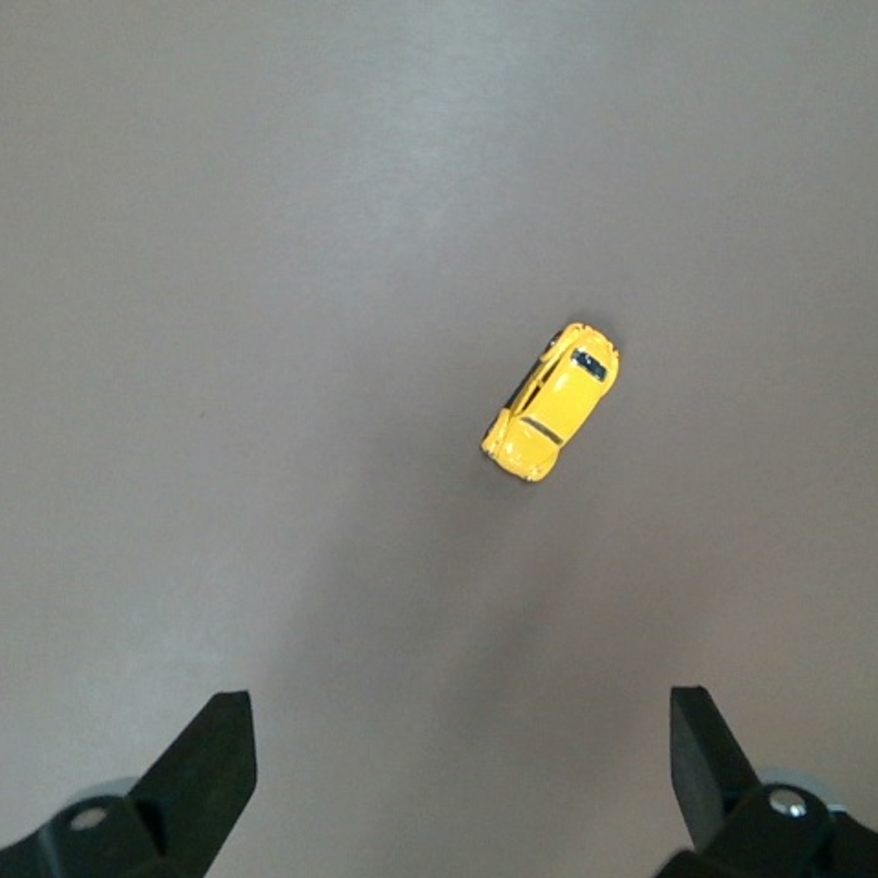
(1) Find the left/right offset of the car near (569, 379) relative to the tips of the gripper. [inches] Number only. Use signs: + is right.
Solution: 2
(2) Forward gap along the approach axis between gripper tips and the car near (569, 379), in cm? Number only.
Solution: 29
